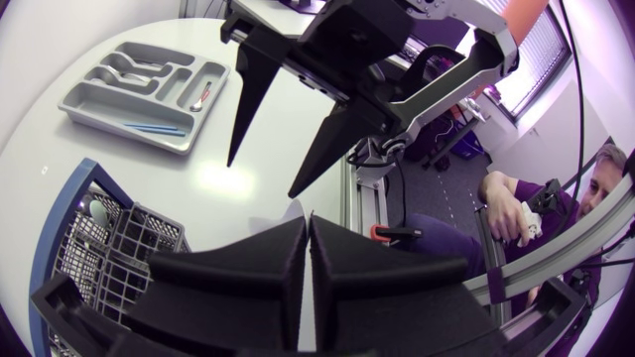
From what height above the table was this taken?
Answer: 34.3 cm
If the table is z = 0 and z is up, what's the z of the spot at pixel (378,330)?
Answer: 30.7 cm
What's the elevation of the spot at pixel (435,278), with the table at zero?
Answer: 31.1 cm
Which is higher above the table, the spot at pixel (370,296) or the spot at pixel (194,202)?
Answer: the spot at pixel (370,296)
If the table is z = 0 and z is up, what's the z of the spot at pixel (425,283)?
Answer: 30.9 cm
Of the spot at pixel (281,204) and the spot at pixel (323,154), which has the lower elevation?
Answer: the spot at pixel (281,204)
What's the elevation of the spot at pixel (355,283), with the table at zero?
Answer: 30.5 cm
